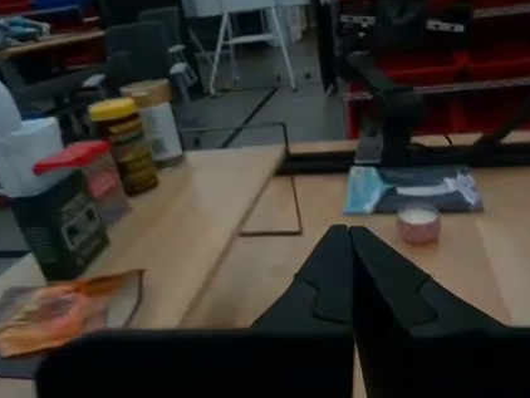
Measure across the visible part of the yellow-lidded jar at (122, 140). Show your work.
Real size ≈ 11.0 cm
Opposite edges: (109, 100), (140, 193)
Size in pixels = √((140 − 109)² + (193 − 100)²) = 98 px
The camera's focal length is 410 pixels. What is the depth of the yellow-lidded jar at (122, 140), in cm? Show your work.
Depth = focal length × real size ÷ size in pixels = 410 × 11.0 ÷ 98 = 46.0 cm
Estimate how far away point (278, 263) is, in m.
0.570
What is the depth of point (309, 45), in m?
5.653
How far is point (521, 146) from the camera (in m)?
0.786
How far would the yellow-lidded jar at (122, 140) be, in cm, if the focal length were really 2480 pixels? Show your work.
Depth = focal length × real size ÷ size in pixels = 2480 × 11.0 ÷ 98 = 278.4 cm
